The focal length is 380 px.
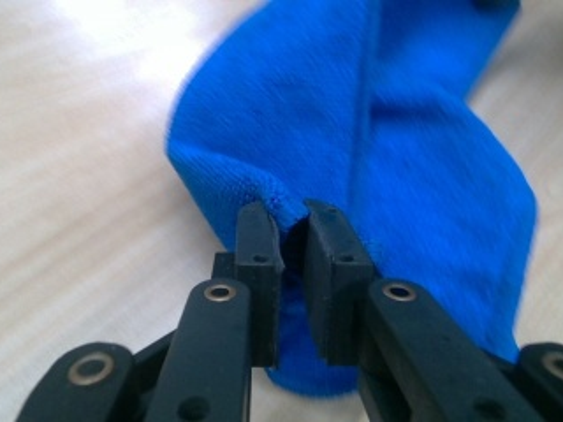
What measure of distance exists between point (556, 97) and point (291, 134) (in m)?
0.174

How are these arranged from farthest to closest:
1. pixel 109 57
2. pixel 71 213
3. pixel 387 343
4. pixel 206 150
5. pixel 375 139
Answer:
pixel 109 57, pixel 375 139, pixel 71 213, pixel 206 150, pixel 387 343

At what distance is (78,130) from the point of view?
6.95 inches

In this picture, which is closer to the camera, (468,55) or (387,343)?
(387,343)

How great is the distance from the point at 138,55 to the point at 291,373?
7.59 inches

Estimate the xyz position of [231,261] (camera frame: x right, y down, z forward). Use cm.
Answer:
(-1.2, 1.2, 9.0)

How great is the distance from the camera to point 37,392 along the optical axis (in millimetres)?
49

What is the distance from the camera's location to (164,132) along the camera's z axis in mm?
181

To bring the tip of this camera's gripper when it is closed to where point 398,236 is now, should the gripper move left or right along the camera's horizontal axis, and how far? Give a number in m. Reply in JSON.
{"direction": "right", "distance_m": 0.043}

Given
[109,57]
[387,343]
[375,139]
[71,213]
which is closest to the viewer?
[387,343]

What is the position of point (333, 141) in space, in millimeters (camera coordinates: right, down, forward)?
(20, -27, 149)

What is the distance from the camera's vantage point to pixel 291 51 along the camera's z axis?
0.149 m

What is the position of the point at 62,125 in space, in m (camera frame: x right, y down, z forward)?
(-0.107, -0.042, 0.177)

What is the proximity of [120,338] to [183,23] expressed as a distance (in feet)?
0.645

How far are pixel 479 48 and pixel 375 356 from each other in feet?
0.724

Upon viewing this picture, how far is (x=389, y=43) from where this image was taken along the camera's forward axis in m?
0.207

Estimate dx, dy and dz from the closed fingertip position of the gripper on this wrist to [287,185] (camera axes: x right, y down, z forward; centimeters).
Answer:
(0.2, -1.7, 2.5)

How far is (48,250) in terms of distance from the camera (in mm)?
140

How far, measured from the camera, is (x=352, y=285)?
0.078 m

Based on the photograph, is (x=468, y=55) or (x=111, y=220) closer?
(x=111, y=220)

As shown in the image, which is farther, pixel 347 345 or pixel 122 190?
pixel 122 190

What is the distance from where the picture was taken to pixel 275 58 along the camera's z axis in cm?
14.7

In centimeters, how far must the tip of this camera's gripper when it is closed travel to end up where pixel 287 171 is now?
3.6

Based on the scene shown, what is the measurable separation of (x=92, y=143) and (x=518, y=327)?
0.186m

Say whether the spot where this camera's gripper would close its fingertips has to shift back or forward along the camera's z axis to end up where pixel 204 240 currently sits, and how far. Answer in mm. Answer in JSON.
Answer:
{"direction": "forward", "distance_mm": 36}

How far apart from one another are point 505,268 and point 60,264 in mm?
161

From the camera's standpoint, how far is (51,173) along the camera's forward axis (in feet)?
0.527
